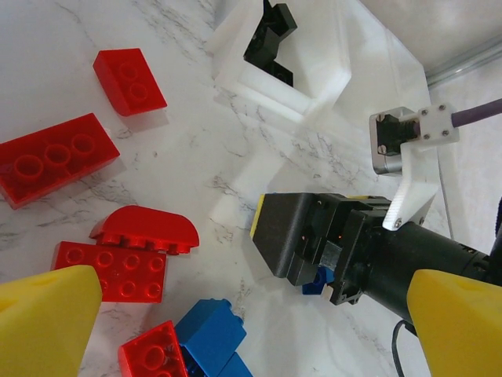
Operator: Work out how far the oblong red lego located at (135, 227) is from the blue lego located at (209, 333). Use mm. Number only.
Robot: 84
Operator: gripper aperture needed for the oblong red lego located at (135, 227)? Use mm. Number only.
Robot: 25
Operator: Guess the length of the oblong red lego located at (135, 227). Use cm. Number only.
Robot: 6.2
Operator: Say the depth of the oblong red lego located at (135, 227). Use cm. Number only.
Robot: 18.5
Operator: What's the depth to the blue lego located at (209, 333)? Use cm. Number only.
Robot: 19.8
